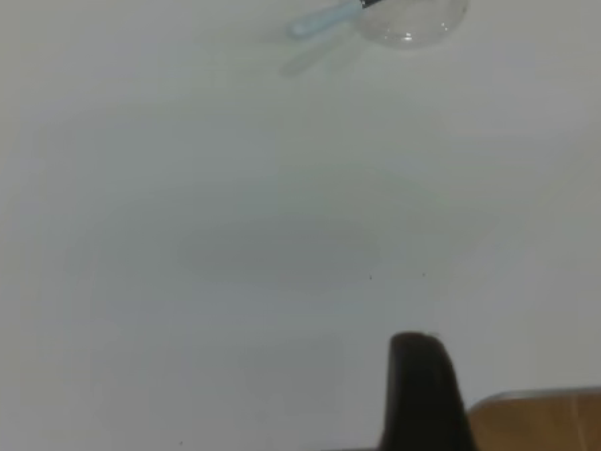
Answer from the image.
Is distance camera to point column 129, row 112 smaller than 100 centimeters? Answer yes or no.
=> yes
Checking: how far is point column 211, row 183 from my camera right now, in cm? Digits only.
=> 51.9
What depth would a depth sensor at the camera report for the wooden floor @ column 600, row 448, in cm? Digits only.
=> 121.5
What's the z-distance of point column 26, row 231 from the camera, in cm? Digits only.
=> 50.5
What is the distance between the camera and point column 232, row 142, in cm? Digits only.
=> 53.1
What's the depth to point column 344, row 434, in cm? Digits only.
=> 9.7
